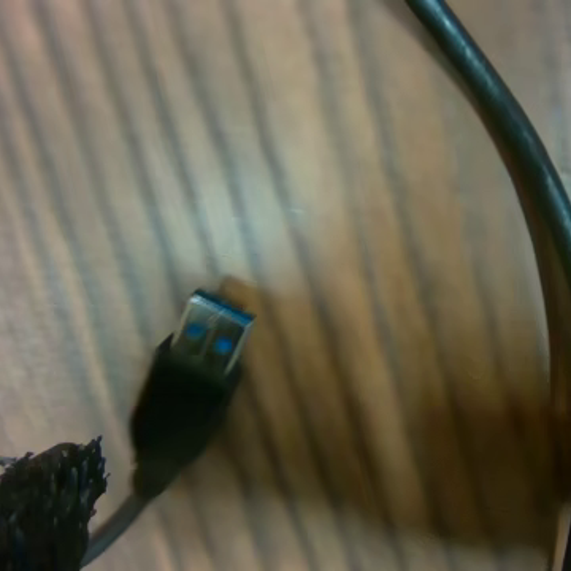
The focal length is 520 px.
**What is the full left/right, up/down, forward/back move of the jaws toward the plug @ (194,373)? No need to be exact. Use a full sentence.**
Relative to the gripper's fingertips, the plug @ (194,373) is positioned 33 mm to the left, 10 mm up and 17 mm forward.

